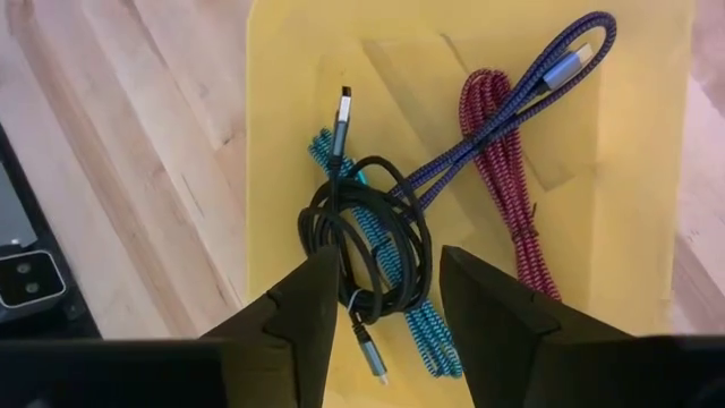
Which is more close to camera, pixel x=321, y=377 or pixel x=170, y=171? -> Pixel x=321, y=377.
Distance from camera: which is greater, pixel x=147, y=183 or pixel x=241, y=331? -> Pixel x=147, y=183.
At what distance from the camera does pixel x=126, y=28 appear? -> About 0.293 m.
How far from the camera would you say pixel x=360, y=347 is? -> About 0.234 m.
